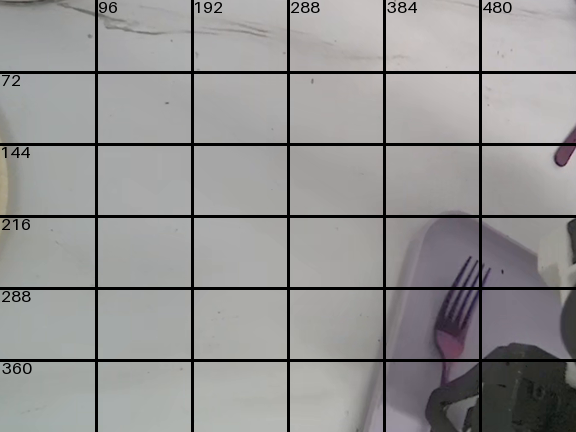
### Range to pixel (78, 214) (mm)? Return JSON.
{"result_mm": 294}

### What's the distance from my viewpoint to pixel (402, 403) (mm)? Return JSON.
{"result_mm": 336}

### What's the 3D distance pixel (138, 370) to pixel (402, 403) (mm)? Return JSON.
{"result_mm": 152}

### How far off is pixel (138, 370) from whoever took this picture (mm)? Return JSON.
{"result_mm": 289}

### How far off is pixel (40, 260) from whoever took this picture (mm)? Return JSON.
{"result_mm": 283}

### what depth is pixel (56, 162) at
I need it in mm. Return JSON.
{"result_mm": 295}

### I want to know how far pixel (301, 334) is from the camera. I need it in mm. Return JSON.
{"result_mm": 324}

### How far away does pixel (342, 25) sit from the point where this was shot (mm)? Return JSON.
{"result_mm": 383}

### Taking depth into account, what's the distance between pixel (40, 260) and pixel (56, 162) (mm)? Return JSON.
{"result_mm": 46}

